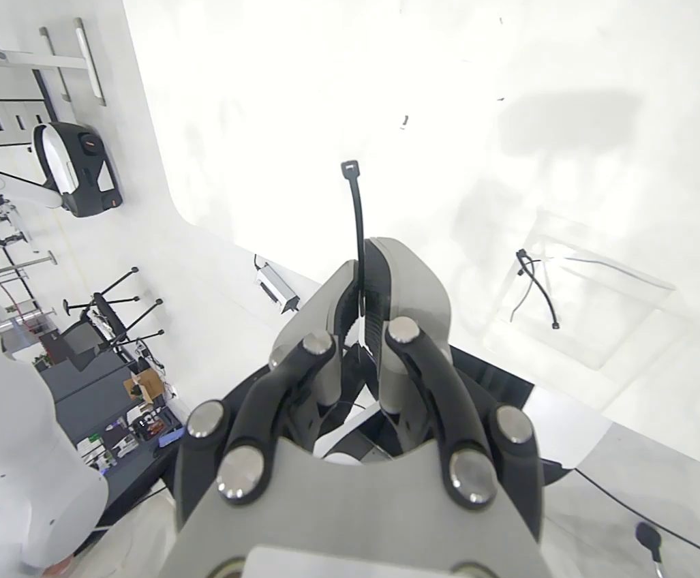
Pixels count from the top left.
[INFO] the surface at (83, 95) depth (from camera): 2.07 metres
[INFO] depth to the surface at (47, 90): 2.36 metres
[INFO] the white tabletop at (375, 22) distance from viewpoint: 0.22 metres
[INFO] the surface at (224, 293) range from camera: 2.15 metres
